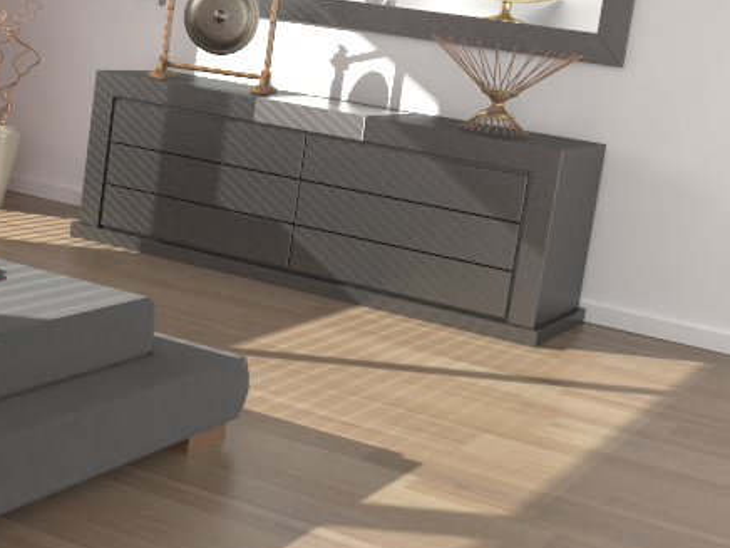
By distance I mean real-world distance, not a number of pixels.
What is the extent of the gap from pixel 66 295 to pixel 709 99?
264 centimetres

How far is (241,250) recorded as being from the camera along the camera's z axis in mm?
5021

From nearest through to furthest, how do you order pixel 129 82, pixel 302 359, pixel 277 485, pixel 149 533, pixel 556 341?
pixel 149 533 < pixel 277 485 < pixel 302 359 < pixel 556 341 < pixel 129 82

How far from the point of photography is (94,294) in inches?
120

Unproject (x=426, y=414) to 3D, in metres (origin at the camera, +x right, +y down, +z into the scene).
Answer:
(0.15, 0.34, 3.70)

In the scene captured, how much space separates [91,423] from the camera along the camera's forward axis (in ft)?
8.79

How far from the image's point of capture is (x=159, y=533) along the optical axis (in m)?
2.65

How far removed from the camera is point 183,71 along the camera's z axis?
5677mm

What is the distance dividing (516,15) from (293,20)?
0.81 m

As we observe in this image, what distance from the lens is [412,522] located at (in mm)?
2933

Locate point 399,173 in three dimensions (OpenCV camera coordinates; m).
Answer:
(0.11, -0.32, 4.76)

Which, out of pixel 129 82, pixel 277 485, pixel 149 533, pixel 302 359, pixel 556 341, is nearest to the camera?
pixel 149 533

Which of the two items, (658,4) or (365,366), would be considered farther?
(658,4)

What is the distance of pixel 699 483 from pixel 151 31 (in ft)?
10.1

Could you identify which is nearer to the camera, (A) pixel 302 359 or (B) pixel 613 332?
(A) pixel 302 359

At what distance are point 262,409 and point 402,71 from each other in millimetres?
2114

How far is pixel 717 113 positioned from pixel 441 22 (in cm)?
98

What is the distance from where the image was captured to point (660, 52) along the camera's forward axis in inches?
195

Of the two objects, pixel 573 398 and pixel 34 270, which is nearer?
pixel 34 270

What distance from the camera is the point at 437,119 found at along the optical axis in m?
5.05

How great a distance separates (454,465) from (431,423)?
0.31 m

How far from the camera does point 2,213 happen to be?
5.52m

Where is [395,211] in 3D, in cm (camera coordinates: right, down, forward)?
(10, -20, 478)
